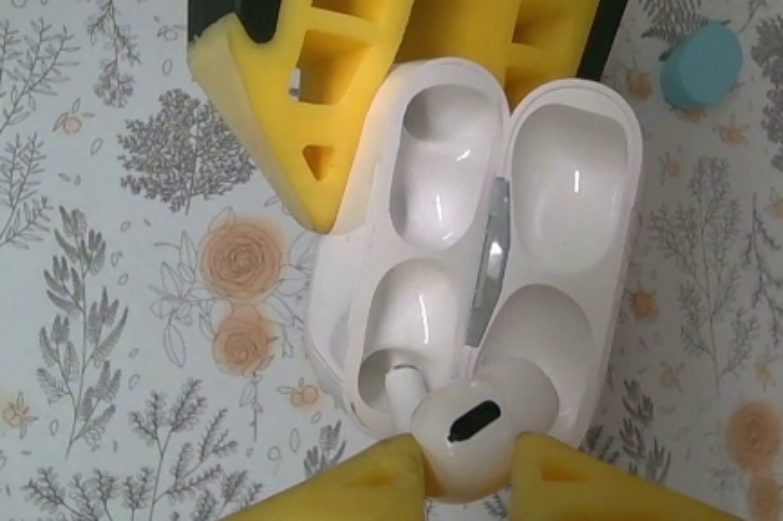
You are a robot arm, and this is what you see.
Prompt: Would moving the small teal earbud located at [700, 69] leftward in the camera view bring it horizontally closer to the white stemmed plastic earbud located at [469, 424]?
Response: yes

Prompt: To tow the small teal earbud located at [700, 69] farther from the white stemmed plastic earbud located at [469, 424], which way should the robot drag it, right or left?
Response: right

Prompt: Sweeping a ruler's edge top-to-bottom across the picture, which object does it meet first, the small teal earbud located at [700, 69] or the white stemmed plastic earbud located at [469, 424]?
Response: the small teal earbud

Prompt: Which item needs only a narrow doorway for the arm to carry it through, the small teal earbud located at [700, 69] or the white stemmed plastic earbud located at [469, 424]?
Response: the white stemmed plastic earbud

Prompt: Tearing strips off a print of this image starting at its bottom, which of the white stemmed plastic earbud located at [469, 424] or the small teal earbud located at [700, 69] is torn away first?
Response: the white stemmed plastic earbud

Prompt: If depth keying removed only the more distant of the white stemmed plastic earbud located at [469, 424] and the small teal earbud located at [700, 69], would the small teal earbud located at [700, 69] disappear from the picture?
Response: yes

